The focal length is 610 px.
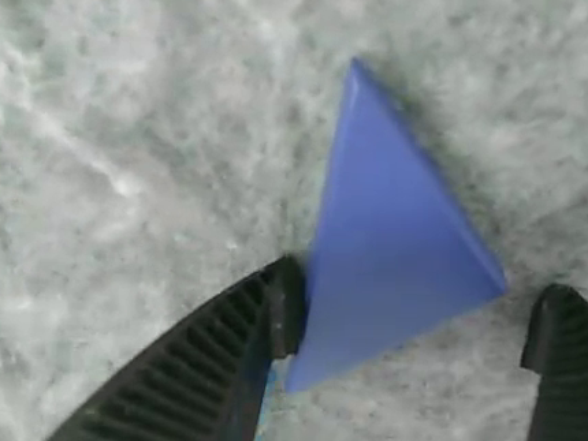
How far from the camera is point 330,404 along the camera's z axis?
0.128 metres

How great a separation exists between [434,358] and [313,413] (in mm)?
29

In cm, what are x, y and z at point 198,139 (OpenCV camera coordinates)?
(-1.5, -1.3, 9.9)

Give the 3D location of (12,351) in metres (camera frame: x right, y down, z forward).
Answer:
(-0.058, 0.027, 0.135)

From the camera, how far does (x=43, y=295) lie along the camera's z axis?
0.124m

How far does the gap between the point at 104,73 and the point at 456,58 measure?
5.3 centimetres

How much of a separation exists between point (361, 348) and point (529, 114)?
2.15 inches

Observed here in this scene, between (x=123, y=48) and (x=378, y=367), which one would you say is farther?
(x=378, y=367)

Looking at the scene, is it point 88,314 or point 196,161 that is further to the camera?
point 88,314

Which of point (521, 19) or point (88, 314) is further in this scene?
point (88, 314)

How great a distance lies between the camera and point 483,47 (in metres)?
0.085

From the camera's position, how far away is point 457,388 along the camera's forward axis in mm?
119

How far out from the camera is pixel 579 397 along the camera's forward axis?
8.9 centimetres

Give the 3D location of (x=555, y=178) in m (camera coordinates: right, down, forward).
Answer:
(0.041, -0.007, 0.094)

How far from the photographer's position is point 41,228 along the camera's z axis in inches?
4.53

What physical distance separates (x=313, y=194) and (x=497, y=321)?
4.1 centimetres

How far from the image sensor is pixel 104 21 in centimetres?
9.1

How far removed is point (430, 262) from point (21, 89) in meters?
0.072

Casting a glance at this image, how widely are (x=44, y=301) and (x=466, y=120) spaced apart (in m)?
0.087

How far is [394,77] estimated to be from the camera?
0.089 metres

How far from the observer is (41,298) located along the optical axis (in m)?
0.125
